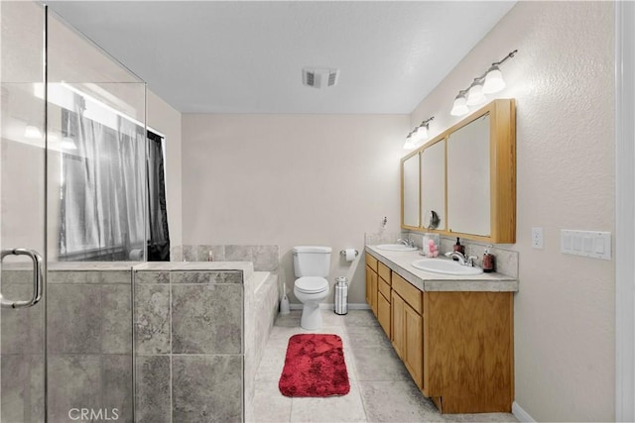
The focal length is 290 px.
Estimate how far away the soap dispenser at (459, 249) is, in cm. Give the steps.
Edge pixels: (458, 236), (457, 260)
Actual size: about 19.2 cm
Apparent size = sqrt((458 - 457)^2 + (260 - 236)^2) = 24 px
Depth = focal length * actual size / apparent size = 290 * 19.2 / 24 = 232.0 cm
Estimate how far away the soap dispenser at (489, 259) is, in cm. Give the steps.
Edge pixels: (489, 245), (489, 272)
Actual size: about 17.5 cm
Apparent size = 272 - 245 = 27 px
Depth = focal length * actual size / apparent size = 290 * 17.5 / 27 = 188.0 cm
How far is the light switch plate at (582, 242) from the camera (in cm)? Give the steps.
Edge pixels: (560, 242), (611, 246)
Actual size: about 22.0 cm
Apparent size = sqrt((611 - 560)^2 + (246 - 242)^2) = 51 px
Depth = focal length * actual size / apparent size = 290 * 22.0 / 51 = 125.1 cm
